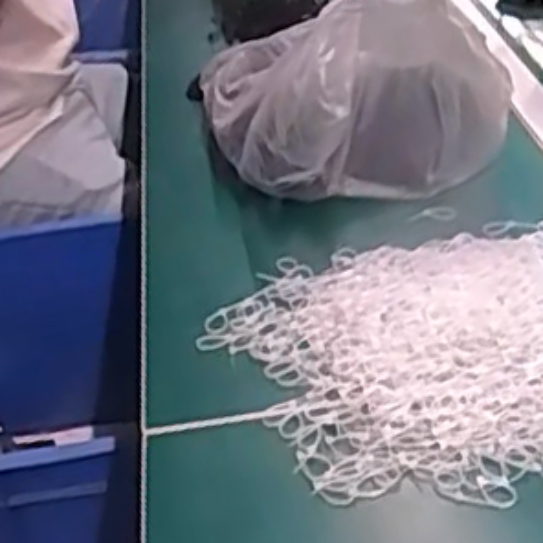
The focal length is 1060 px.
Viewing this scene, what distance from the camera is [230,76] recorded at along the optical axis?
3.229 feet

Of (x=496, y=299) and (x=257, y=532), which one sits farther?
(x=496, y=299)

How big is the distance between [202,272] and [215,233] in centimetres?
5.3

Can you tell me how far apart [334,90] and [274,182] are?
4.27 inches

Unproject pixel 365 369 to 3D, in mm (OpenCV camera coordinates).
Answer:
(59, 61, 665)

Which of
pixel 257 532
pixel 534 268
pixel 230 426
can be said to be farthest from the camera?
pixel 534 268

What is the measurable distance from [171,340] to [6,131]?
725 millimetres

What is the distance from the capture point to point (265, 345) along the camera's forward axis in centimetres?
71.5

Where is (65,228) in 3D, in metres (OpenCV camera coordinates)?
(-0.245, -0.051, 1.266)

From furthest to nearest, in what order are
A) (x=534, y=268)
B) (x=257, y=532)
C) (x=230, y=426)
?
(x=534, y=268)
(x=230, y=426)
(x=257, y=532)

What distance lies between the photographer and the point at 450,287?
28.20 inches

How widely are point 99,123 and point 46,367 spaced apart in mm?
394

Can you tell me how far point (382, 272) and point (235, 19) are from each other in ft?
2.163

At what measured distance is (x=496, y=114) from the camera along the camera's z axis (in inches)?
31.28

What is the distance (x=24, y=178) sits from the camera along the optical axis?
4.422 ft

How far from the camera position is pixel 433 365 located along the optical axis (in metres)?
0.657

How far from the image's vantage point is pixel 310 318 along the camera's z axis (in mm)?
724

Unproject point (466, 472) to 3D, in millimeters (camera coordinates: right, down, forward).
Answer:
(108, 111, 590)

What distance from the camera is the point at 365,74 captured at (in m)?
0.841

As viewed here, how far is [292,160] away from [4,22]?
686 millimetres

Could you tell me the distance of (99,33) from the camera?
2.288 m

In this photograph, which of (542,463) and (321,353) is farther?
(321,353)
